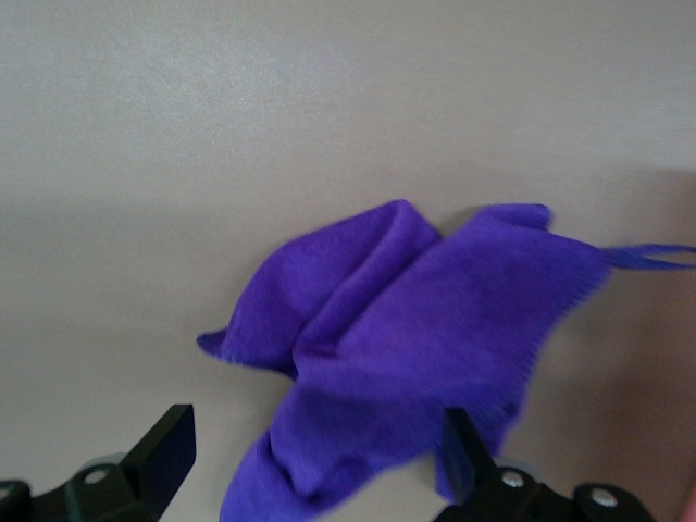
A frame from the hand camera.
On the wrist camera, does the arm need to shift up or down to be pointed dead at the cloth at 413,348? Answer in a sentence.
In the camera picture, the jaws need to travel toward the cloth at 413,348 by going up.
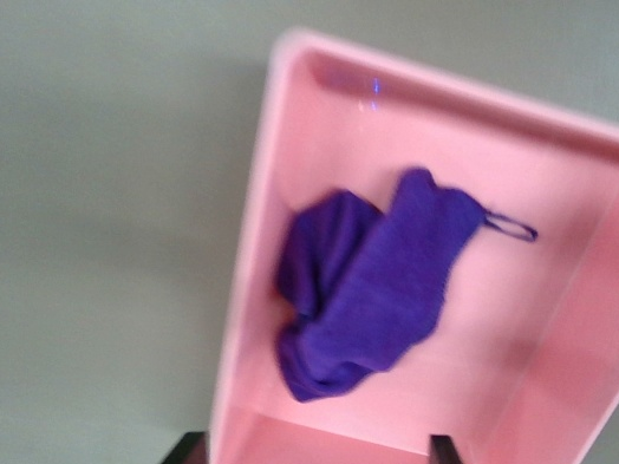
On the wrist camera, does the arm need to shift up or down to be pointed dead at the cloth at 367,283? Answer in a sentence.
In the camera picture, the jaws need to travel toward the cloth by going up.
